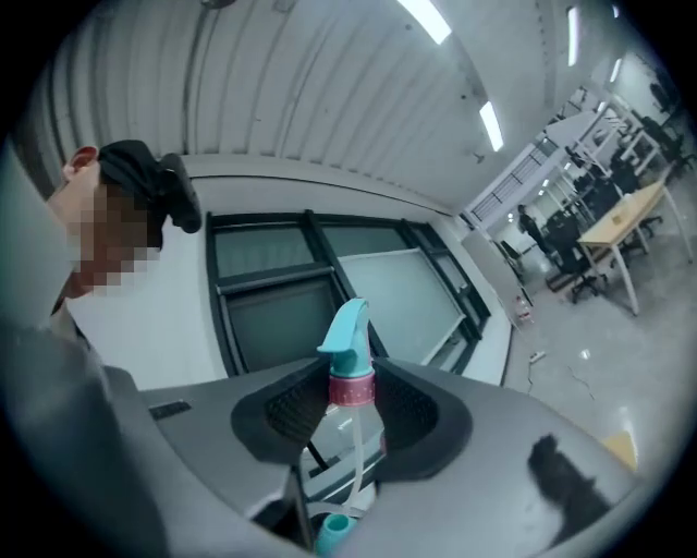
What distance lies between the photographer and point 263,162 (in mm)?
1181

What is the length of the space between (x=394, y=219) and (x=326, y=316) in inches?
79.04

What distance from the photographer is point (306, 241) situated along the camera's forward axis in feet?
5.386

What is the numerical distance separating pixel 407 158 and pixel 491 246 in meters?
2.016

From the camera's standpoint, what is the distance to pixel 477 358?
5.290 ft

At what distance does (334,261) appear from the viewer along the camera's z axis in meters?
1.406

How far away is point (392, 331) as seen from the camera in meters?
1.431

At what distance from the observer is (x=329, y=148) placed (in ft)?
4.614

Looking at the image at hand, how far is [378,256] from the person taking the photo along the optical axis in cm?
190.6

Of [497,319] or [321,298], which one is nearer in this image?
[321,298]

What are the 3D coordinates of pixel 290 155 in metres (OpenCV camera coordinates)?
(-0.592, -1.174, 1.302)

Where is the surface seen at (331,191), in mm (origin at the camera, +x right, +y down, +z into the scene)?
(-220, -928, 1628)

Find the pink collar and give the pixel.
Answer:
(353,389)

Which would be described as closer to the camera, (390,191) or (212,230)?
(212,230)

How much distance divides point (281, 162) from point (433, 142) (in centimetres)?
201.6

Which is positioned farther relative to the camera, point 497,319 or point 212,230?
point 497,319

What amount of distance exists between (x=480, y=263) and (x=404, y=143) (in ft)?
7.647

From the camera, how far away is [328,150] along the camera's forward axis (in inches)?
56.05
